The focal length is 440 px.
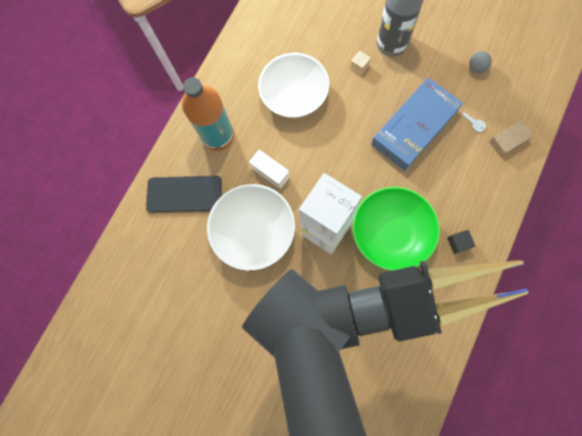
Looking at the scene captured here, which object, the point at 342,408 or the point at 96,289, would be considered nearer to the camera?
the point at 342,408

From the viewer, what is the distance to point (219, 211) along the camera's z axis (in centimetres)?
82.9

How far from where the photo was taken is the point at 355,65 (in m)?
0.901

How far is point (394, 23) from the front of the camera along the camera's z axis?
82.4cm

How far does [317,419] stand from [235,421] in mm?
404

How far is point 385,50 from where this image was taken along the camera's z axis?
2.985ft

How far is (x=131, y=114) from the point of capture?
1731 millimetres

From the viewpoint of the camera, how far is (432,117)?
0.847 m

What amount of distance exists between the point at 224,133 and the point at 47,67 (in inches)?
54.24

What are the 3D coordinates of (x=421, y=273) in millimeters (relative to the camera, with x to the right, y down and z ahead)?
(160, 69, 537)

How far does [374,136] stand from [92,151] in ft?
4.179

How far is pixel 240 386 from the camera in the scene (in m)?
0.786

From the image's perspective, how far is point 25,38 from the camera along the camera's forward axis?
1.837 meters

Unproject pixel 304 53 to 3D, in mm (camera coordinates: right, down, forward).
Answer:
(28, -353, 934)

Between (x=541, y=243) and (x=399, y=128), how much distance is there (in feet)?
3.280

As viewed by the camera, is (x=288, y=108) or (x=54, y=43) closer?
(x=288, y=108)

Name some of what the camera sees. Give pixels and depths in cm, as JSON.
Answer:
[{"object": "block", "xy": [360, 63], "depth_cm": 89.1}, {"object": "bowl", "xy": [396, 228], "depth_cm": 83.4}, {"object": "ball", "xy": [480, 62], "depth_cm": 86.7}]
